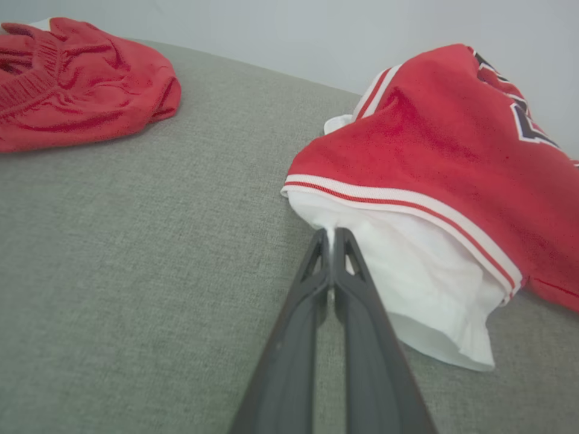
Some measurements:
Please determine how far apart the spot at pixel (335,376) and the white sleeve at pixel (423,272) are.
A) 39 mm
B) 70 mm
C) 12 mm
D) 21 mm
B) 70 mm
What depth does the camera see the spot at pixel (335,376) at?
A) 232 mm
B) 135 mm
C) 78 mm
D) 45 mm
B) 135 mm
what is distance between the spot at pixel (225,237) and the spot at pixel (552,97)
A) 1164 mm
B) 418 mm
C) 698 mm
C) 698 mm
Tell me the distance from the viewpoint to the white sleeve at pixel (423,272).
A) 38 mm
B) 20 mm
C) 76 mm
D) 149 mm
D) 149 mm
